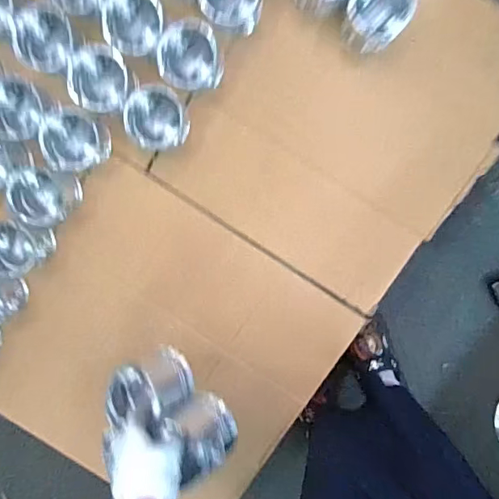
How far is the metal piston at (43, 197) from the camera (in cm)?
78.1
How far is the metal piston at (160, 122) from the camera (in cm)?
75.7
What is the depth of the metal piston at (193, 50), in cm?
73.4
